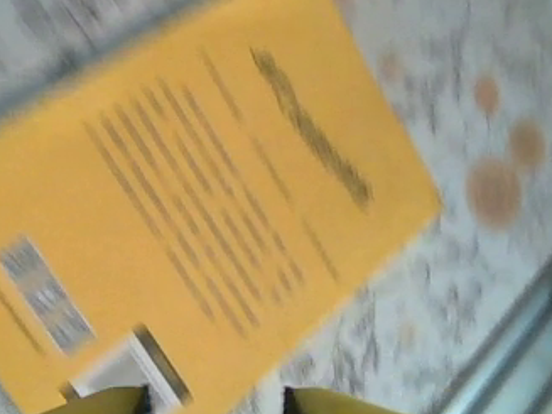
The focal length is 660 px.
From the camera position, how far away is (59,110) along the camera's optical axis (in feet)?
0.787

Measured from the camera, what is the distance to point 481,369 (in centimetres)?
34.8

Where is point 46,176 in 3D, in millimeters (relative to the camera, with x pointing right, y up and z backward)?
(-85, 11, -235)

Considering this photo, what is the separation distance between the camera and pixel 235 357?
26.8cm

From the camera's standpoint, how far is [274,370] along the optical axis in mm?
290

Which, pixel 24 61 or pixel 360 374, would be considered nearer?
pixel 24 61

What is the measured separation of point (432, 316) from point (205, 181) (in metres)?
0.143

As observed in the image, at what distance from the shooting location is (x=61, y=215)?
0.237 meters

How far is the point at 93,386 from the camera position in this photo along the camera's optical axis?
23.8 centimetres

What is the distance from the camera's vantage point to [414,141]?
0.343 meters

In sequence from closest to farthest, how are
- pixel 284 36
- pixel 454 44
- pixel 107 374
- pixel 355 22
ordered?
1. pixel 107 374
2. pixel 284 36
3. pixel 355 22
4. pixel 454 44

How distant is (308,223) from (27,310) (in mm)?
124

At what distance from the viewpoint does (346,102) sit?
307 millimetres

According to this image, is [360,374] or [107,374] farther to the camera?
[360,374]

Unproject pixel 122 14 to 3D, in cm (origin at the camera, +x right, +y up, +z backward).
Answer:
(-6.5, 8.2, -27.2)

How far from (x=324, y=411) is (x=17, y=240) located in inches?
6.92

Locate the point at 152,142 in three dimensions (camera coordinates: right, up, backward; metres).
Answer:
(-0.049, 0.025, -0.256)

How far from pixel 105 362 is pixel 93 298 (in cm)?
2.4

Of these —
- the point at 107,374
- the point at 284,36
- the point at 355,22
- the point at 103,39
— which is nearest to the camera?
the point at 107,374

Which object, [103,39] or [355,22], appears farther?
[355,22]

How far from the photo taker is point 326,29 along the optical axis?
0.992 ft

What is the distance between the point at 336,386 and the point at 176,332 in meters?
0.088

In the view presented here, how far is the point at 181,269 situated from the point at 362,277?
0.089 m
